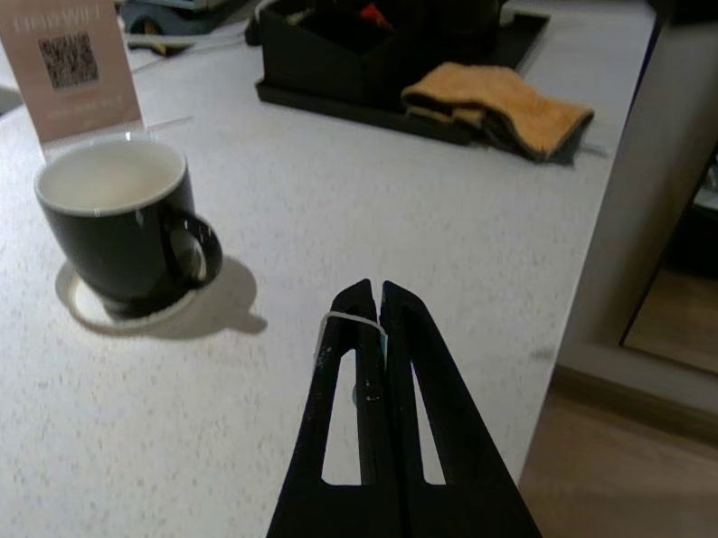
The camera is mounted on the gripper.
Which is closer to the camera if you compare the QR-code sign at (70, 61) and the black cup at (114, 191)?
the black cup
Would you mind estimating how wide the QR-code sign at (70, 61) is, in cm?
4.1 cm
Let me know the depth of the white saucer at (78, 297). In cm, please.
42.0 cm
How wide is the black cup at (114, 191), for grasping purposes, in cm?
8.5 cm
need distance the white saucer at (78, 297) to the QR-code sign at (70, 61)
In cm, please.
24.5 cm
